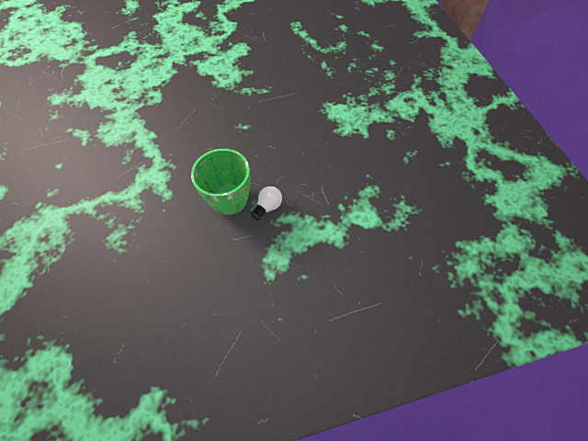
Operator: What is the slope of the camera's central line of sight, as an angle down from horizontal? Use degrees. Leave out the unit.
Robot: 62
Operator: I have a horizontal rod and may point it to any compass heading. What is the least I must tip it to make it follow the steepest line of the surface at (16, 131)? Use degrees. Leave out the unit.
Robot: 0
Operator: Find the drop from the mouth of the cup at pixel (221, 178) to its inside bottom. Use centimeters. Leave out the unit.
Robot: 5.6
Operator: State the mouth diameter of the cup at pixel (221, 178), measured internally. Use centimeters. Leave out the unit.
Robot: 5.9
